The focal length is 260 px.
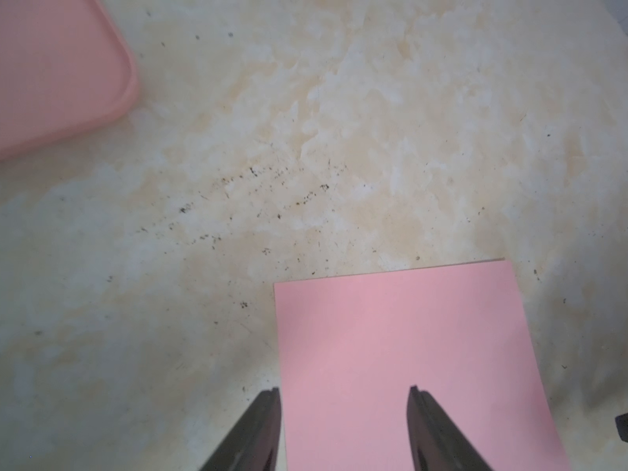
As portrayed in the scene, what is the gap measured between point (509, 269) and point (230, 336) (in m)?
0.22

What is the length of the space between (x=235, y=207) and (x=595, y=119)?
396 millimetres

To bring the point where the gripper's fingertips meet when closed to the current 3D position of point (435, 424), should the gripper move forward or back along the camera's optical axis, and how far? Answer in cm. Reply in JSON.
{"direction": "back", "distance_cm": 2.3}

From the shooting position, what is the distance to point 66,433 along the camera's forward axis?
13.1 centimetres

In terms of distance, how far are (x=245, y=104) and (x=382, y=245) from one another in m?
0.13

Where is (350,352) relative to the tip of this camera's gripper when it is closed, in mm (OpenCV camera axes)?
(15, 15, 71)

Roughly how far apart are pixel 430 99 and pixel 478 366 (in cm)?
20.9

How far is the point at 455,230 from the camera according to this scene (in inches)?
7.97

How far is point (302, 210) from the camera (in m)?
0.18

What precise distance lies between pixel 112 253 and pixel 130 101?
0.09 meters

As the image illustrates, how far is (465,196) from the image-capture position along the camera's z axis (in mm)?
213

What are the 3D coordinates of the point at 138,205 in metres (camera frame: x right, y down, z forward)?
(-0.101, -0.016, 0.163)

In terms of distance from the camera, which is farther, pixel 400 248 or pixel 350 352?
pixel 400 248

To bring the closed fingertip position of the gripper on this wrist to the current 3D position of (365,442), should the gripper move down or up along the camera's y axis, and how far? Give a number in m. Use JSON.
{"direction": "down", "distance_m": 0.063}

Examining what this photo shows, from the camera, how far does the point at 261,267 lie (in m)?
0.17

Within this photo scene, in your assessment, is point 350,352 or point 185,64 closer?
point 350,352

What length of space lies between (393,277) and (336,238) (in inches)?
1.88

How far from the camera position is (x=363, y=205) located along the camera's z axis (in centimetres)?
19.2

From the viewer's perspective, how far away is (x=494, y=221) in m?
0.21

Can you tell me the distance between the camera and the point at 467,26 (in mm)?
266

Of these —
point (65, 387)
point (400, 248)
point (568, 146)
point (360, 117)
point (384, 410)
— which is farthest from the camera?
point (568, 146)

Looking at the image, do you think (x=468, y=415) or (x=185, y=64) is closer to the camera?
(x=468, y=415)

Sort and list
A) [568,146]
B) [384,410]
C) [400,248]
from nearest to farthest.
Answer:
[384,410] < [400,248] < [568,146]

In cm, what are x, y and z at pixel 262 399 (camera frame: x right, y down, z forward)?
(-1.7, 5.1, 8.6)

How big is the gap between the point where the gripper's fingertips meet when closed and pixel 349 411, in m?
0.08

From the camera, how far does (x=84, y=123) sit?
0.16 meters

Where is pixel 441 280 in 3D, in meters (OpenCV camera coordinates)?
(0.096, 0.032, 0.189)
